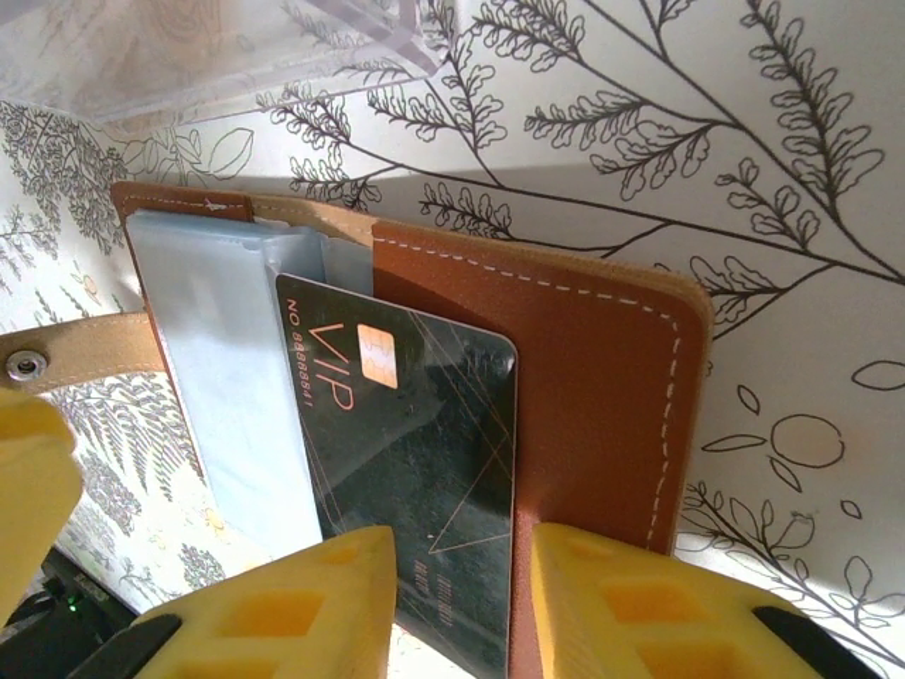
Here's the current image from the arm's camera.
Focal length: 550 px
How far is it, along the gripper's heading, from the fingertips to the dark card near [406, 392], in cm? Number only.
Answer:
1.6
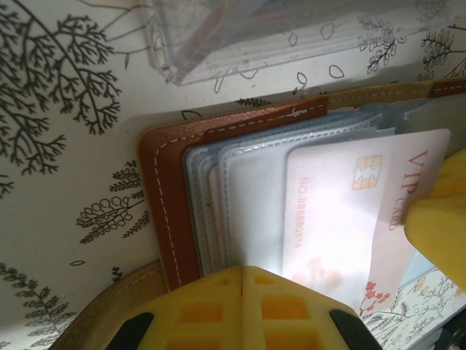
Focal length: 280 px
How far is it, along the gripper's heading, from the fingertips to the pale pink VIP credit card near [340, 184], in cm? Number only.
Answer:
0.9
